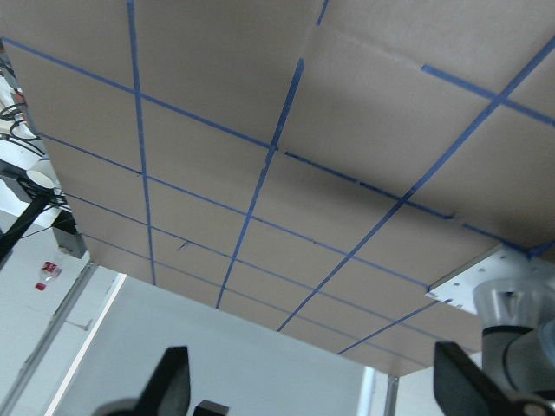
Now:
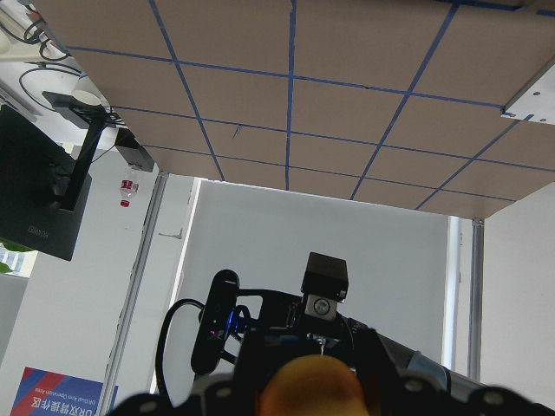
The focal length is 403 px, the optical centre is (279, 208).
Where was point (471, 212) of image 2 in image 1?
[388, 368]
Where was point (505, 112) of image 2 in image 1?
[429, 291]
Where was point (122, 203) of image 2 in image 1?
[38, 285]
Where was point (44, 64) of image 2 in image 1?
[8, 137]
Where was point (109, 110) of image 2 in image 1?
[58, 193]
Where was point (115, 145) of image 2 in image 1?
[53, 225]
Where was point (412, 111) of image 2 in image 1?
[350, 270]
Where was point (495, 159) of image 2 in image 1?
[416, 327]
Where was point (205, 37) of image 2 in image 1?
[180, 165]
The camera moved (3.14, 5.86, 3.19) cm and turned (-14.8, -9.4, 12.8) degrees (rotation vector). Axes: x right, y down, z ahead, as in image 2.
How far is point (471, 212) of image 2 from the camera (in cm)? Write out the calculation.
In image 1: (388, 368)
Lens distortion: small
With the camera's turn undone = (388, 368) rotated by (14.8, 9.4, -12.8) degrees = (476, 228)
Shift in y = 228 - 212 = 16 px
Pixels from centre = 228 - 208 = 20 px
Depth = (focal length * move down - pixels from centre * move ahead) / shift = (403 * 5.86 - 20 * 3.19) / 16 = (2361.58 - 63.8) / 16 = 2297.78 / 16 = 143.6 cm
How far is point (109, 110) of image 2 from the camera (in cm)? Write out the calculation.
In image 1: (58, 193)
Lens distortion: small
With the camera's turn undone = (58, 193) rotated by (14.8, 9.4, -12.8) degrees = (123, 132)
Shift in y = 132 - 110 = 22 px
Pixels from centre = 132 - 208 = -76 px
Depth = (focal length * move down - pixels from centre * move ahead) / shift = (403 * 5.86 - (-76) * 3.19) / 22 = (2361.58 - (-242.44)) / 22 = 2604.02 / 22 = 118.4 cm
